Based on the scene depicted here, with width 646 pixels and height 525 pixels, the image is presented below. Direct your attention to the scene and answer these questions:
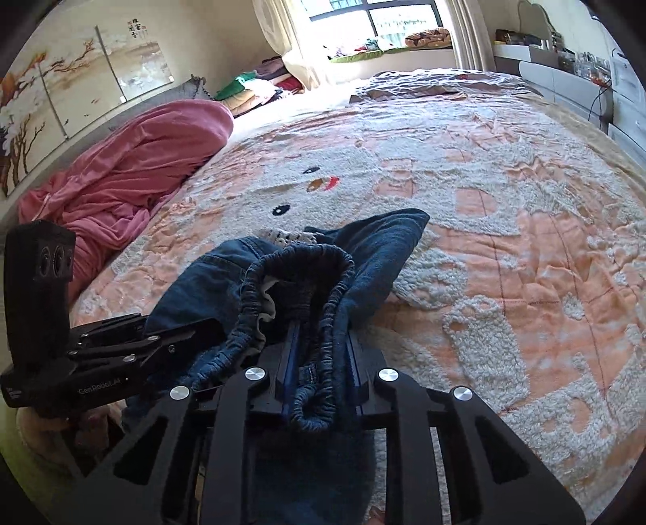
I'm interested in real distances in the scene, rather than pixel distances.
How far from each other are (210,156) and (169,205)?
33.5cm

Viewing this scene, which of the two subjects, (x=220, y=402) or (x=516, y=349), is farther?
(x=516, y=349)

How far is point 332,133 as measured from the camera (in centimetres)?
51.7

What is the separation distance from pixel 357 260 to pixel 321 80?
8.680 ft

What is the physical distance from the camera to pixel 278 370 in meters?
0.082

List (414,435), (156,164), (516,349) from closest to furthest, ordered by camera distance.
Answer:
1. (414,435)
2. (516,349)
3. (156,164)

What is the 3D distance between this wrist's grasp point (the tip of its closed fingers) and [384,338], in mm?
49

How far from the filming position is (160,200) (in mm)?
688

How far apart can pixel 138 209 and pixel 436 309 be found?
2.816ft

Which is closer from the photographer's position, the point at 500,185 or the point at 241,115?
the point at 500,185

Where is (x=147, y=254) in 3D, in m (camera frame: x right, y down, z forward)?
(-0.354, -0.024, 0.415)

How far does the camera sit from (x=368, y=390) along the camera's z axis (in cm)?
7.3

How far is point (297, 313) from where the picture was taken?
12.4 cm

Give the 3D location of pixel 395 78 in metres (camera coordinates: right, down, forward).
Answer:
(0.387, -0.974, 0.978)

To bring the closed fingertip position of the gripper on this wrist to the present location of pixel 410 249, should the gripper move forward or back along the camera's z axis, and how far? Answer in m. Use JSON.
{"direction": "forward", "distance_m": 0.020}

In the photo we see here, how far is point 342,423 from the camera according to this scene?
9.3cm

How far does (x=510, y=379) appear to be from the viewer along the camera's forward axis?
0.101 metres

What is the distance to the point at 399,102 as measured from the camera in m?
0.592

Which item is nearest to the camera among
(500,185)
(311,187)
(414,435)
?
(414,435)

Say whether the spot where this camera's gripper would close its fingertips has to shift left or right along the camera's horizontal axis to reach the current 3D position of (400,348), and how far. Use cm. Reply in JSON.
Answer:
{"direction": "right", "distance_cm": 4.9}

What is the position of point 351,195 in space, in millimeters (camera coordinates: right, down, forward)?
(36, -86, 291)

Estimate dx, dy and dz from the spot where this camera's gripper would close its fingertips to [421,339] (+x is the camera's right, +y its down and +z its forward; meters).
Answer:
(0.063, 0.010, 0.015)

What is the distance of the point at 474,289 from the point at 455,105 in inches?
22.55

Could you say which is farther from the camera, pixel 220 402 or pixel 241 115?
pixel 241 115

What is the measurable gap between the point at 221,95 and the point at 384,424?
2540 millimetres

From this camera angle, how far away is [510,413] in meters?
0.087

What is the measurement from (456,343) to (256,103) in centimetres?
228.0
